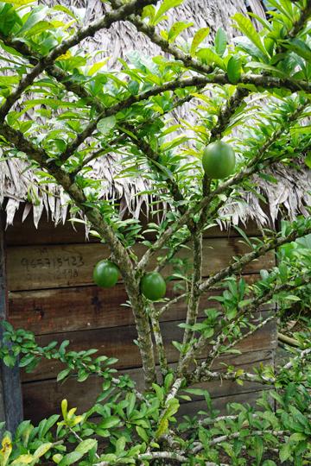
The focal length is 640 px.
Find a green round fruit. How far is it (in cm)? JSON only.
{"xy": [218, 160], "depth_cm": 255.0}
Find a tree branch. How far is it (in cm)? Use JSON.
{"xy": [193, 292], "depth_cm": 337.4}
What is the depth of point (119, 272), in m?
3.037
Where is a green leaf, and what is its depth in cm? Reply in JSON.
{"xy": [249, 31], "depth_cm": 210.7}
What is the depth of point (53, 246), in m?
4.417
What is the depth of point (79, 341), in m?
4.503
